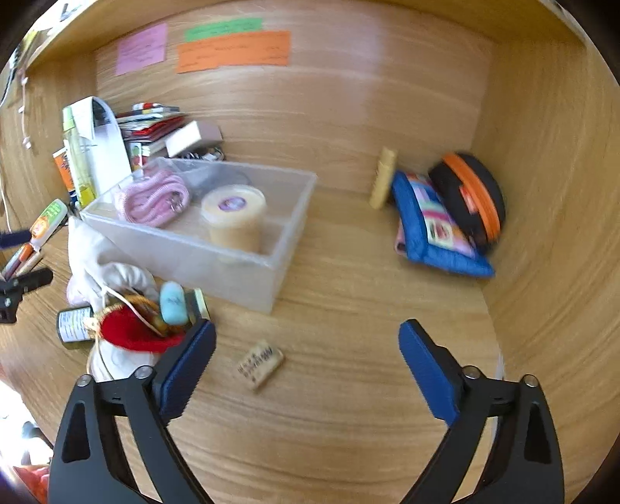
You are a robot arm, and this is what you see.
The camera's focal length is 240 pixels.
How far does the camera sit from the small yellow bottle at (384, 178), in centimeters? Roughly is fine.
33 centimeters
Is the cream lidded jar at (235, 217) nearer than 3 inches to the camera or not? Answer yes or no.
no
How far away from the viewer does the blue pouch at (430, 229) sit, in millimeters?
240 millimeters
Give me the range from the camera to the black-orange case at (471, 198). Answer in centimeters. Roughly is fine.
22 centimeters
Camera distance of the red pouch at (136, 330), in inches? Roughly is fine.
5 inches
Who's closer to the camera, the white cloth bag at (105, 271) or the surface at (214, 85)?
the white cloth bag at (105, 271)
